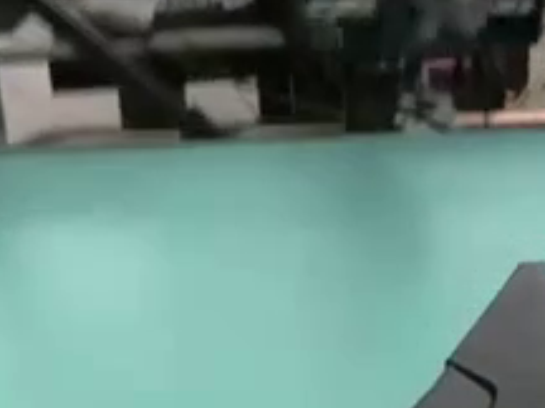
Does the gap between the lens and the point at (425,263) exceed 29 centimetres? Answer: yes
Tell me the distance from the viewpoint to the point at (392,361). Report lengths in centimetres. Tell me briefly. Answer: 47.3 centimetres, roughly.
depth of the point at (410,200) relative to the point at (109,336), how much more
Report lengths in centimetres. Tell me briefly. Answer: 14.1 centimetres.
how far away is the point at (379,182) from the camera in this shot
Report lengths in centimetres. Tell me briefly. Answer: 71.3 centimetres, roughly.
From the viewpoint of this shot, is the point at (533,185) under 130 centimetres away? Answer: yes
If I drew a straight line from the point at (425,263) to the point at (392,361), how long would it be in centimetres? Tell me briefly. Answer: Roughly 12.1 centimetres in a straight line.
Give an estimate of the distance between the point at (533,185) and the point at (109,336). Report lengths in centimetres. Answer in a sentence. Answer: I get 36.8 centimetres.
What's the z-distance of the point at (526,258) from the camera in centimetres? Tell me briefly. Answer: 56.4 centimetres from the camera.
